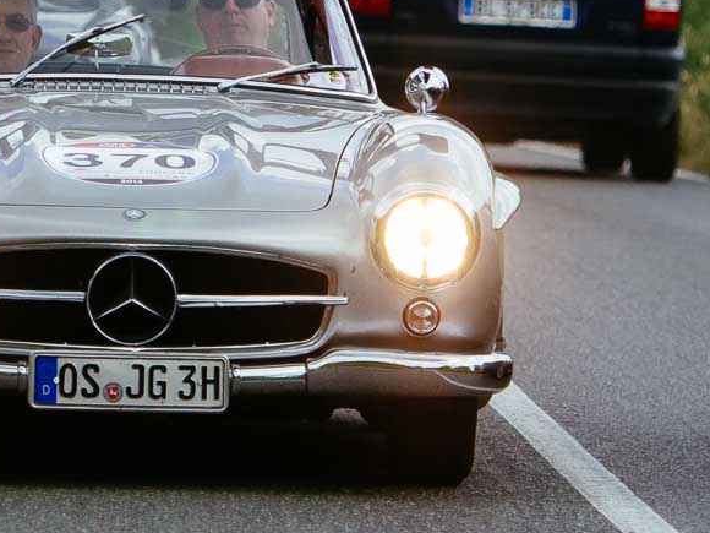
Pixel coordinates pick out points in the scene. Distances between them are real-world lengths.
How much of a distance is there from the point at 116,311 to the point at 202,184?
484 millimetres

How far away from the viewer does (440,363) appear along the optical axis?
1614 cm

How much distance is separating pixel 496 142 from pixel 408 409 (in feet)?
83.5

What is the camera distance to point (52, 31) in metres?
19.8

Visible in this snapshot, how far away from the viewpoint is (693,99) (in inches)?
1802

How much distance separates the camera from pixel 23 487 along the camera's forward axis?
1646cm

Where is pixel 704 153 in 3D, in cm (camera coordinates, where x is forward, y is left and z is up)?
(4461, -230, 74)

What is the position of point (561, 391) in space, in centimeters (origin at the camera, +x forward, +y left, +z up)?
(2068, -63, -38)

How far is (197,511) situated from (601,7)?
23381 mm

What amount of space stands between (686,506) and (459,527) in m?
0.95

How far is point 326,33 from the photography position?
1923cm

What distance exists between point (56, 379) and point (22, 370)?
9 centimetres

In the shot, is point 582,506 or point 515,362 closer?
point 582,506

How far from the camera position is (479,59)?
1519 inches

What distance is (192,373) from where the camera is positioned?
15.8 metres

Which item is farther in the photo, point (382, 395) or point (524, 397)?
point (524, 397)

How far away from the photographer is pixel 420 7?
3851 cm

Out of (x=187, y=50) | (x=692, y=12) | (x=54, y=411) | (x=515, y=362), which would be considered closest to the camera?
(x=54, y=411)

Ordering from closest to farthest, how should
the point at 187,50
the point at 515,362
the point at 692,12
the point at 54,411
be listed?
the point at 54,411 → the point at 187,50 → the point at 515,362 → the point at 692,12

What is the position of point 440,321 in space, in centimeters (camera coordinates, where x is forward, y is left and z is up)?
(1621, -20, -13)

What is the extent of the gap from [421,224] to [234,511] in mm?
914

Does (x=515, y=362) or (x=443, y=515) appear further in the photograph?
(x=515, y=362)

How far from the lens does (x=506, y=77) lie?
3864 cm
